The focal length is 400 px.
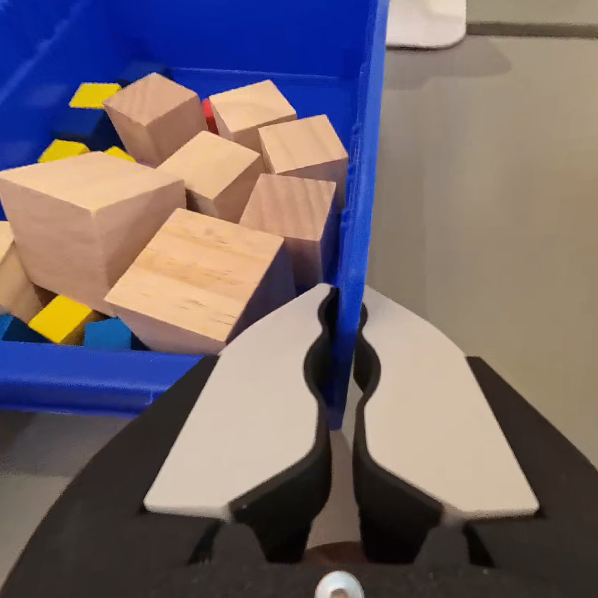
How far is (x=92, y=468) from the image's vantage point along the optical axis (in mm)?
72

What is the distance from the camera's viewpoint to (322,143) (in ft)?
0.70

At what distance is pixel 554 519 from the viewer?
0.06m

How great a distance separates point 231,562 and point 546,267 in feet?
0.73

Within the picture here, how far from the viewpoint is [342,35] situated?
29.3cm

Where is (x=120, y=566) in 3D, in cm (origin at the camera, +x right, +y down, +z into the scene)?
(-2.4, 3.7, 5.7)

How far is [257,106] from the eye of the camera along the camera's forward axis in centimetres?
23.6

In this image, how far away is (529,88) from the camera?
0.982 ft

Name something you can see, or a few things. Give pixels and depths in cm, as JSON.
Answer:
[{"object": "cubes", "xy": [87, 214], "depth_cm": 16.1}]

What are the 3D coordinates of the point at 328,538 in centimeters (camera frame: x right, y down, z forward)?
(1.3, 9.6, 15.6)

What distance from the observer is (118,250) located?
0.17m

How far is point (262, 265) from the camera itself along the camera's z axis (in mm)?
157

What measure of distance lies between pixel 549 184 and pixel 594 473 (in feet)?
0.78

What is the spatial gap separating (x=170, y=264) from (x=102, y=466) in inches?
3.92
